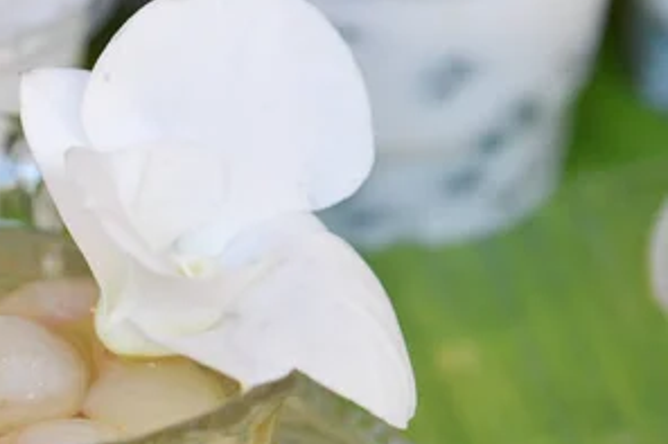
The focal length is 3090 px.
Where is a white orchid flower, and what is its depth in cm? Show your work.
Position in the image: (224, 190)
Endpoints: (134, 19), (396, 424)
Span in the image = √((396 − 134)² + (424 − 19)²) = 482 px
Real span ≈ 6.8 cm
Depth = focal length × real span / span in the image = 3090 × 6.8 / 482 = 43.6 cm
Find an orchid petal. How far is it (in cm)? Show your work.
Position in the image: (287, 316)
Endpoints: (134, 278), (407, 350)
Span in the image = √((407 − 134)² + (350 − 278)²) = 282 px
Real span ≈ 3.9 cm
Depth = focal length × real span / span in the image = 3090 × 3.9 / 282 = 42.7 cm
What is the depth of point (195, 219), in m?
0.432
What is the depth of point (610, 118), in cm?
64.3
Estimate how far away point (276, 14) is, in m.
0.436
